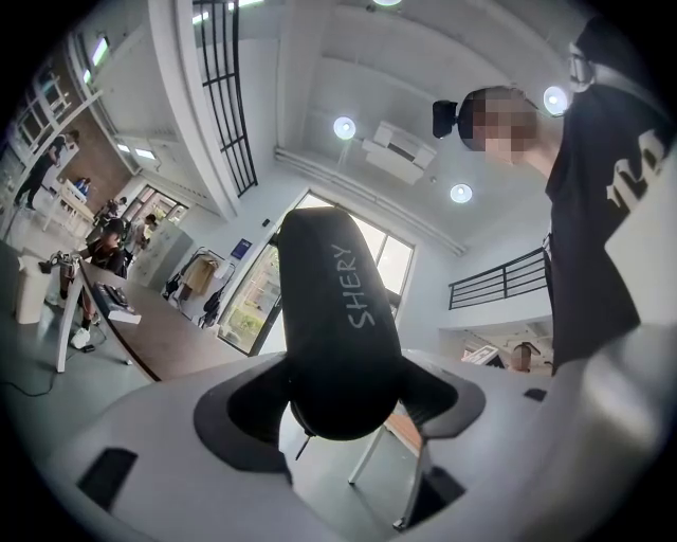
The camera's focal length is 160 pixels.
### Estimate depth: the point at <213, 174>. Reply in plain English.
The point at <213, 174> sits about 7.0 feet away.

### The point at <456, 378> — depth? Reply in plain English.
0.2 feet.

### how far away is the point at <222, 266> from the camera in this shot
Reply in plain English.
8.6 feet from the camera.

